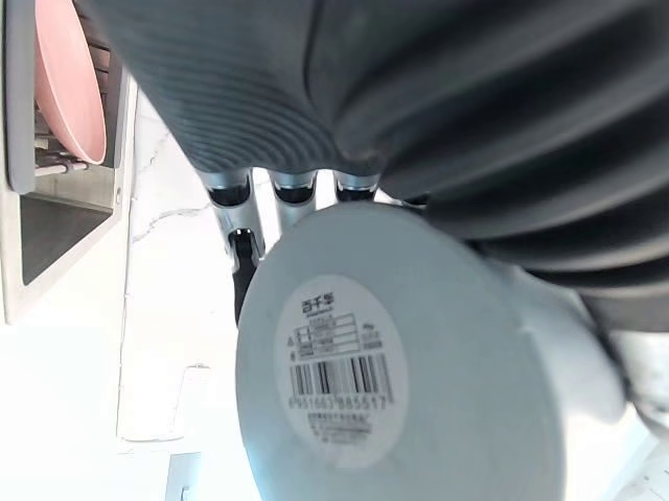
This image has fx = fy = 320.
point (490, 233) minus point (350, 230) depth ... -2 centimetres.
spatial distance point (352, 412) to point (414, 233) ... 5 centimetres.
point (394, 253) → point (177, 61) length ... 6 centimetres.
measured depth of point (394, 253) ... 8 centimetres.
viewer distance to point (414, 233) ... 7 centimetres.
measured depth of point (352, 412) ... 8 centimetres.
